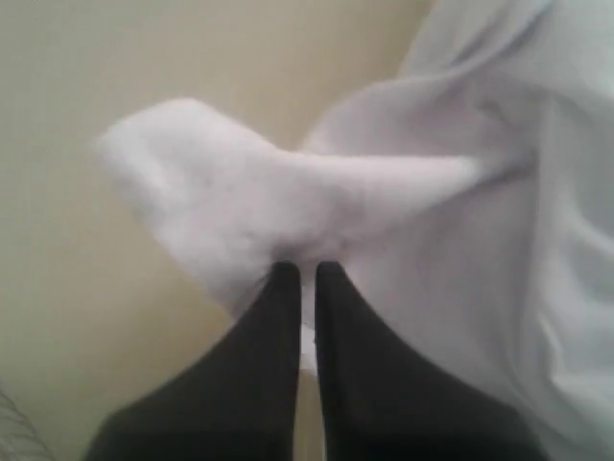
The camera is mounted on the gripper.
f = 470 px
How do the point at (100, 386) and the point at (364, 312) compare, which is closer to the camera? the point at (364, 312)
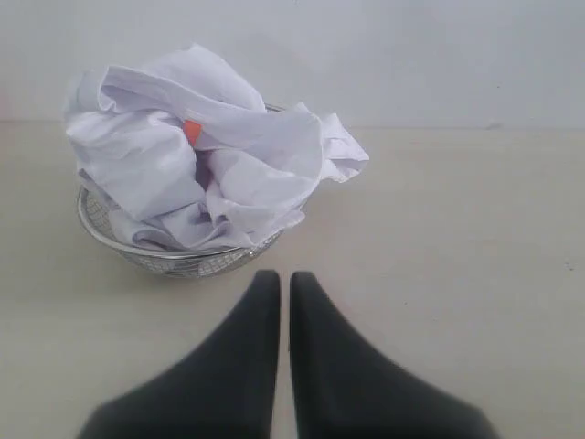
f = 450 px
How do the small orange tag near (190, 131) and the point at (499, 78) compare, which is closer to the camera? the small orange tag near (190, 131)
